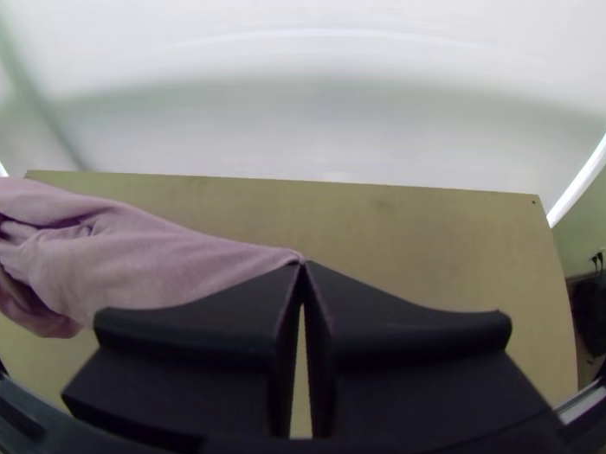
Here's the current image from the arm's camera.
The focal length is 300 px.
Question: Which is farther from the spot the photo was taken from, pixel <193, 374> or pixel <164, 127>?
Answer: pixel <164, 127>

Question: From the camera's point of view, is pixel <241, 163> or pixel <159, 51> farther away?
Answer: pixel <241, 163>

Question: Which would the camera see as farther away: pixel <95, 54> or pixel <105, 190>?
Answer: pixel <105, 190>

Question: From pixel <241, 163>, how far is pixel <105, 190>, in centimetres?
Answer: around 28.6 centimeters

Question: I want to know how far pixel <505, 76> is from the camera. I need it in centimetres.
Answer: around 34.6 centimeters

